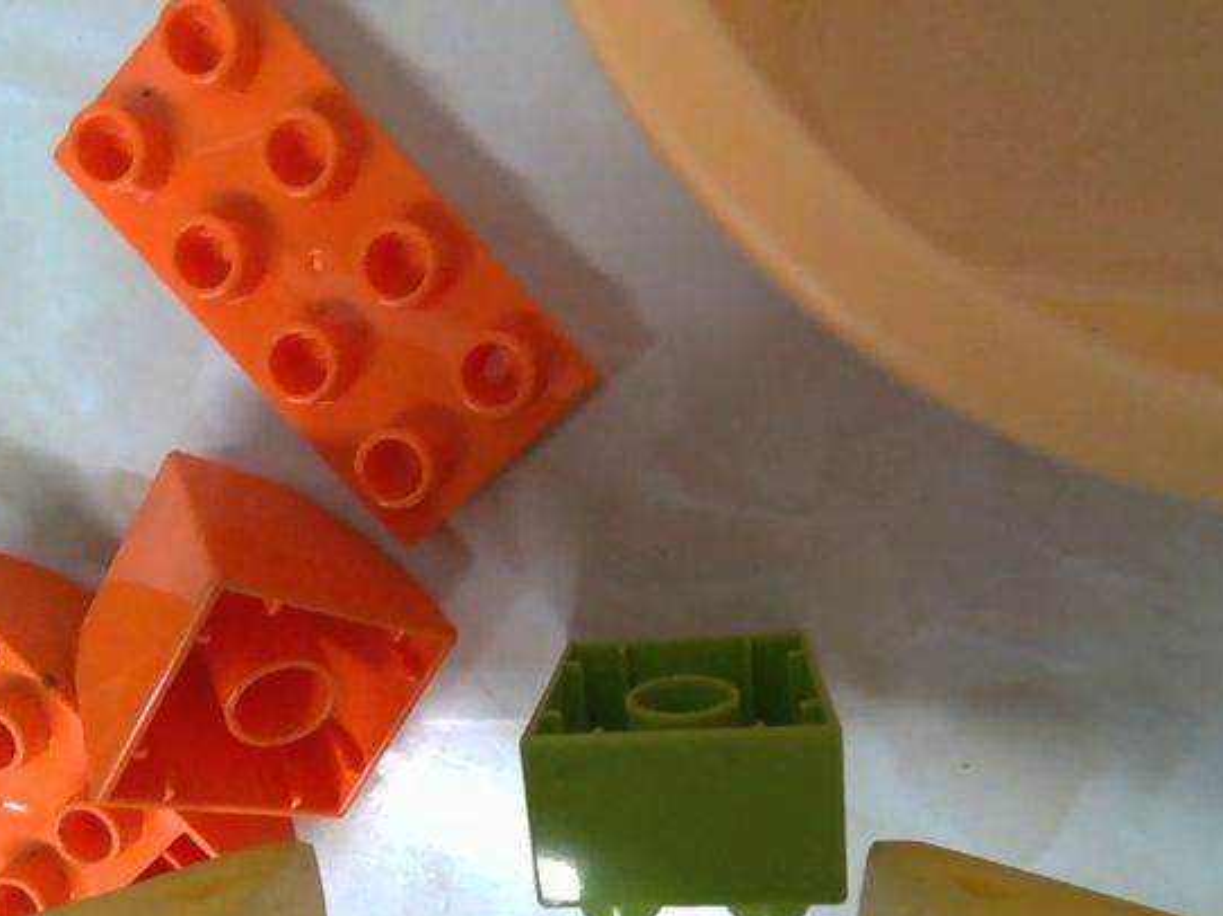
| the lime green square lego at (680, 761) grip opening | 31 mm |
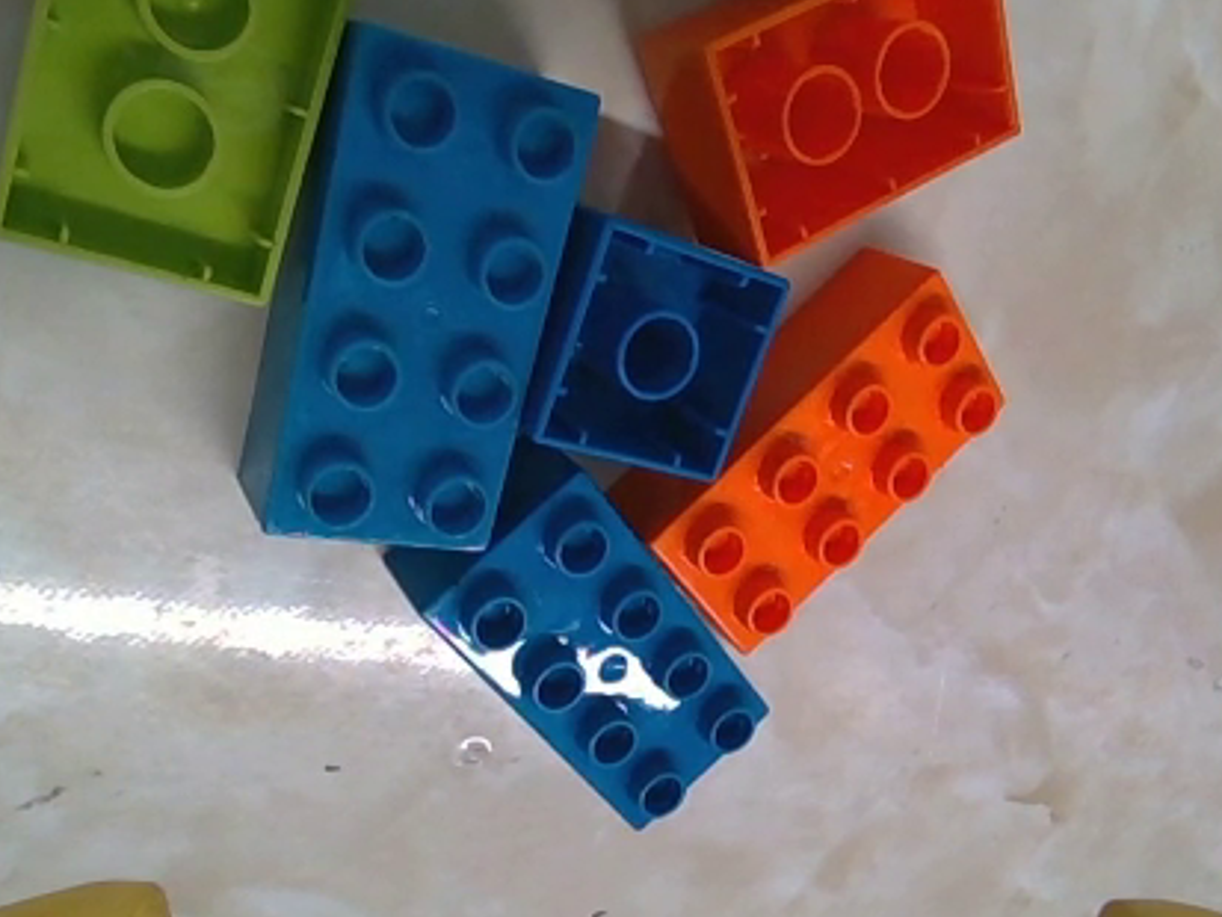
| the blue brick at (451, 158) grip opening | 33 mm |
